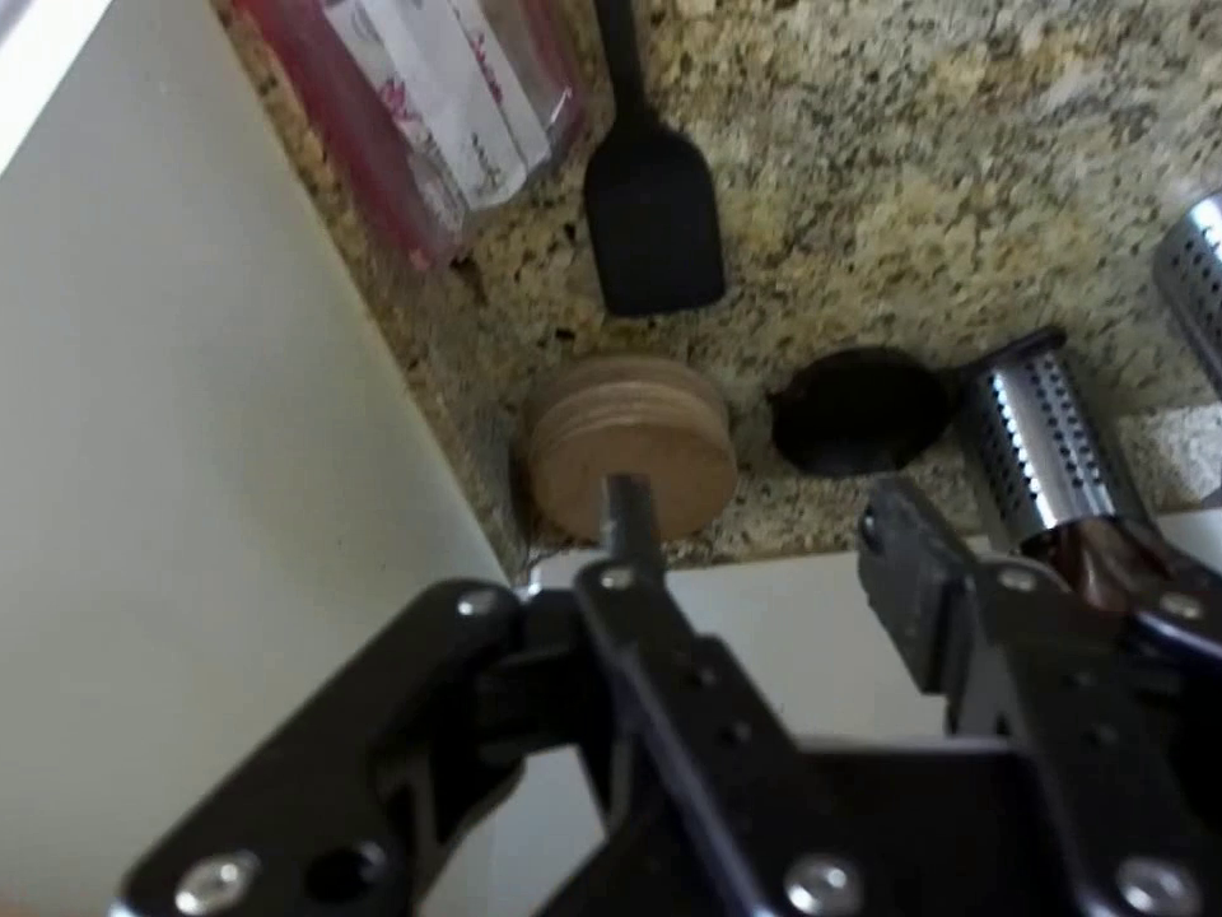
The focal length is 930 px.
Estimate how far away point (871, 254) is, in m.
0.732
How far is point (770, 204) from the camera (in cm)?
69.5
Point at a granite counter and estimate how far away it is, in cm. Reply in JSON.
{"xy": [959, 167], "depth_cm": 67.1}
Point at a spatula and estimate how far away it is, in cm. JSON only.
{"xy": [653, 209], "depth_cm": 68.5}
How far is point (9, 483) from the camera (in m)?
0.307
